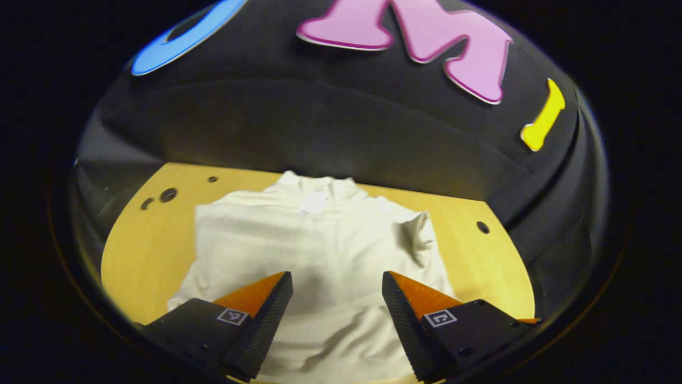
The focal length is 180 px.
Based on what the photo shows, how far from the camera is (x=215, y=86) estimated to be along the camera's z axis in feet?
0.600

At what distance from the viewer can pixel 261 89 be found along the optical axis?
8.16 inches

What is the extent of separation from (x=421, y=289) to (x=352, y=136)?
0.276 metres

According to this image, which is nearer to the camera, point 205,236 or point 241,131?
point 205,236

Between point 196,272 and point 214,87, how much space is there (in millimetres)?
333

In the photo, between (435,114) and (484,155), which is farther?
(484,155)

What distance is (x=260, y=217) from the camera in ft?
0.998

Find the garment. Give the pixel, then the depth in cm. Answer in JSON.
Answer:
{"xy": [324, 254], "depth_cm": 27.3}

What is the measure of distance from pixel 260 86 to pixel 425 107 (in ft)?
0.839

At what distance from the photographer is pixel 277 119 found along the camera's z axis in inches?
10.31

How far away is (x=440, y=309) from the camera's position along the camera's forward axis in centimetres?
6.7

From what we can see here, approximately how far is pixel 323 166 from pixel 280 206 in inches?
5.06

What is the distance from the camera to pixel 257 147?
0.316 meters

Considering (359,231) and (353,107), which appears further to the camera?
(359,231)

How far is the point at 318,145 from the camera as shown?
1.054 feet

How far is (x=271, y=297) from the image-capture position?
0.087 metres

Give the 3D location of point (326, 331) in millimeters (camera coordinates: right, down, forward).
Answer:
(-19, 206, 167)

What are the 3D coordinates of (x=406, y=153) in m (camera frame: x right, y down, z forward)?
(0.130, -0.088, 0.331)
